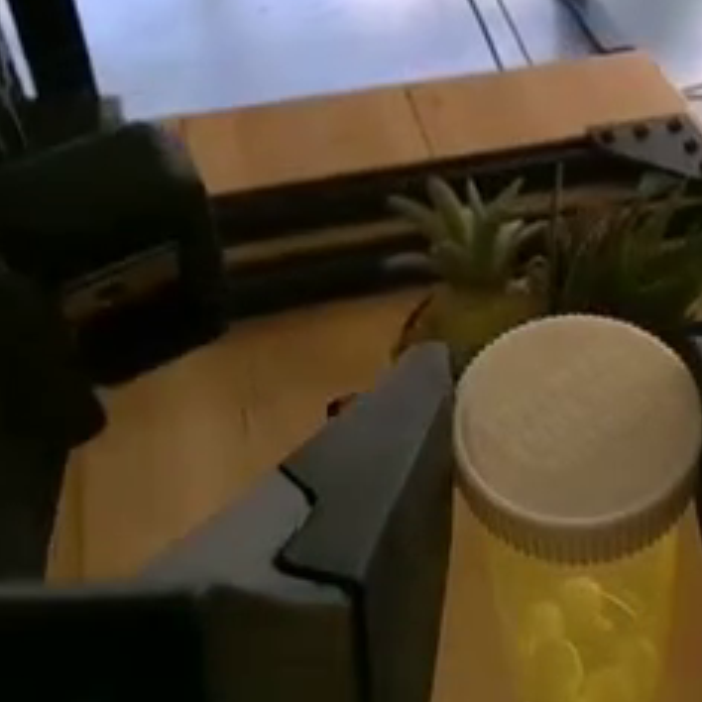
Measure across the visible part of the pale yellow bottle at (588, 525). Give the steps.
Actual span ≈ 1.9 cm
Edges: (480, 525), (676, 525)
Apparent span = 676 − 480 = 196 px
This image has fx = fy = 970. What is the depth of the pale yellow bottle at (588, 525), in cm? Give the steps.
Distance = focal length × actual span ÷ apparent span = 970 × 1.9 ÷ 196 = 9.4 cm
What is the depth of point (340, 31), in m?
2.492
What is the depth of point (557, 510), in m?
0.091
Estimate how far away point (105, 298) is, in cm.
19.9
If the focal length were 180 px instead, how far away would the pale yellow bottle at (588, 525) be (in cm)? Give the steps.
Distance = focal length × actual span ÷ apparent span = 180 × 1.9 ÷ 196 = 1.7 cm
